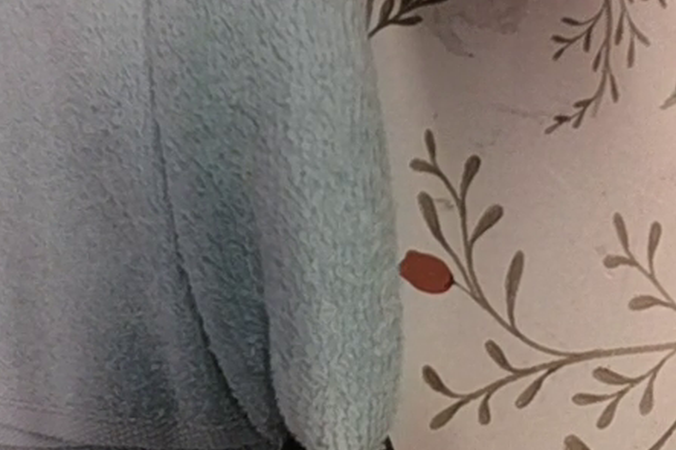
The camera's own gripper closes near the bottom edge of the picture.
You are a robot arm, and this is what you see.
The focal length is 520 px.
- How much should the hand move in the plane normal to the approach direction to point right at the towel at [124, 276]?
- left 4.6 centimetres and up 2.1 centimetres
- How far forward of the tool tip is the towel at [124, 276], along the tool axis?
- ~2.2 centimetres
